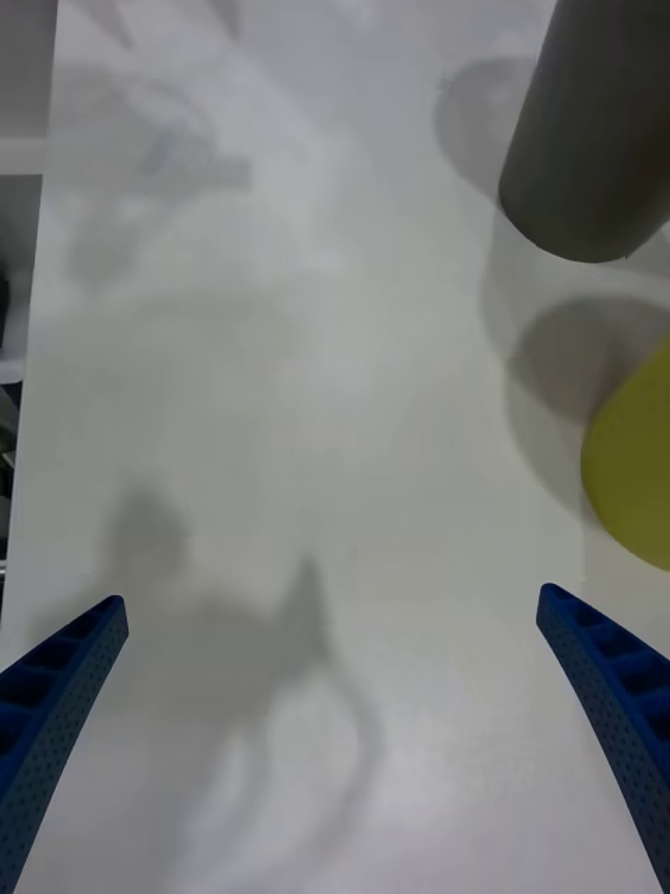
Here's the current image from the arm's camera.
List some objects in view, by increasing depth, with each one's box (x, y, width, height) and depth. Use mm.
1. yellow cup: [581, 339, 89, 231]; 365 mm
2. dark gray cylinder: [498, 0, 172, 261]; 428 mm

